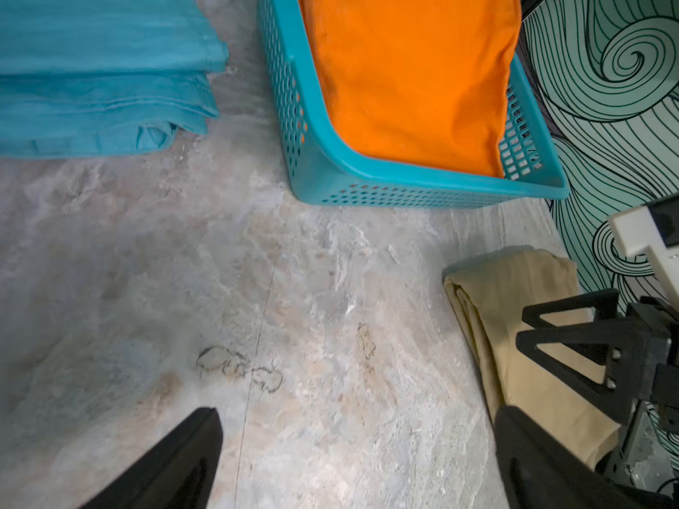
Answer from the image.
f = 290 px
(1) What is the forward (approach-axis) distance from the jaw tips to the turquoise basket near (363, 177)? Answer in metres.
Solution: 0.096
(2) In this camera frame, is the turquoise basket above or below where the gripper is pointing, i.e. should it move up or down?
Solution: up
